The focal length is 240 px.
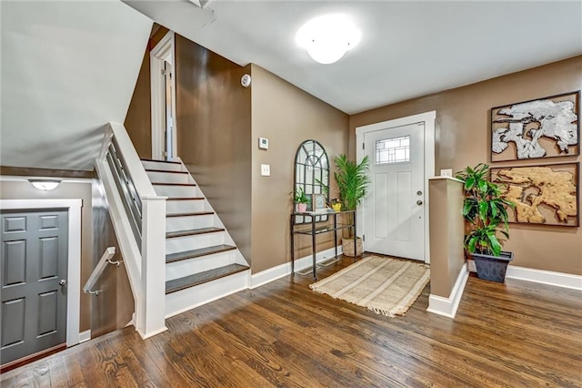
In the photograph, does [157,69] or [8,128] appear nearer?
[8,128]

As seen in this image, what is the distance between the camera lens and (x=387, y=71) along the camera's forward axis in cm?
271

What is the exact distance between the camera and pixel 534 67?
8.67 feet

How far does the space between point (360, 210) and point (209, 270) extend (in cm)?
259

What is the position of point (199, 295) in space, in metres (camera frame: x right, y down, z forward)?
(-0.81, 0.90, 2.14)

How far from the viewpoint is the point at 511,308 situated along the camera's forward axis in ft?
6.68

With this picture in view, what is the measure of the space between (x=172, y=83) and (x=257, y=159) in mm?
2372

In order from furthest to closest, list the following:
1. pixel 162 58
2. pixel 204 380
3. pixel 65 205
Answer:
pixel 162 58 > pixel 65 205 > pixel 204 380

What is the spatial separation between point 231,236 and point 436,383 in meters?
2.13

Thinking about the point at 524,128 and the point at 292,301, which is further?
the point at 524,128

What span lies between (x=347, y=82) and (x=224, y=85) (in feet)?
4.93

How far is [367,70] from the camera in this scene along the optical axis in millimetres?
2691

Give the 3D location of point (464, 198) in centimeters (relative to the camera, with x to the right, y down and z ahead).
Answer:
(212, 5, 296)

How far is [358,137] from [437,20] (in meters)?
2.16

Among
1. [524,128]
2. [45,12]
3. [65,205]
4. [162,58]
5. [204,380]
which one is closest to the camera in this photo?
[204,380]

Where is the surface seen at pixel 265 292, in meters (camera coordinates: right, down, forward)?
(-0.25, 0.98, 2.39)

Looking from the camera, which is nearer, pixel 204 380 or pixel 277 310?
pixel 204 380

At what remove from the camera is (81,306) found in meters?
3.49

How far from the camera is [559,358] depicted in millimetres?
1413

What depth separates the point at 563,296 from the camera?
225 cm

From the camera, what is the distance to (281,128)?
2.88 m

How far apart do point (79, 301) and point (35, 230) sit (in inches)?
45.4

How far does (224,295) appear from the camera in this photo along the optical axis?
231 cm
